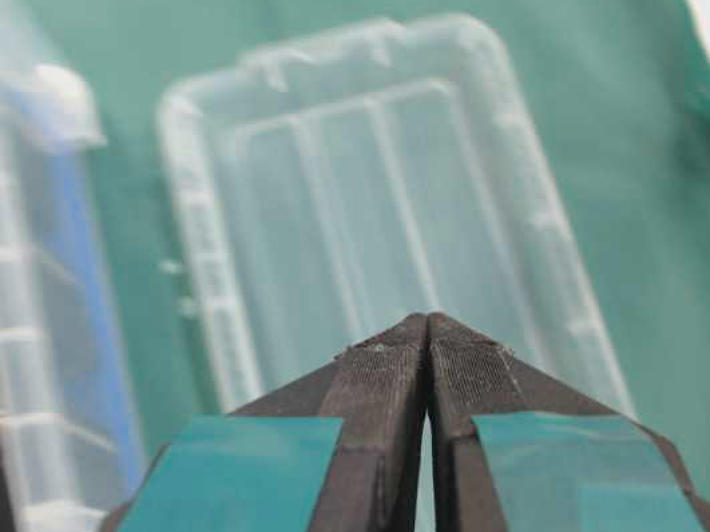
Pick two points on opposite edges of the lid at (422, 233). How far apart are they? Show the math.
Physical size ~ 20.2 cm
Endpoints: (194, 289), (560, 201)
Size in pixels = sqrt((560 - 194)**2 + (289 - 201)**2) = 376 px
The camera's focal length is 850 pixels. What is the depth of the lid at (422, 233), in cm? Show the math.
Depth = focal length * physical size / size in pixels = 850 * 20.2 / 376 = 45.7 cm
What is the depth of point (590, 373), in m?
0.434
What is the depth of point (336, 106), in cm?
48.4
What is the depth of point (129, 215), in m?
0.465
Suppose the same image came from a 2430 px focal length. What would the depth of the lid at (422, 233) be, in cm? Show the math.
Depth = focal length * physical size / size in pixels = 2430 * 20.2 / 376 = 130.5 cm
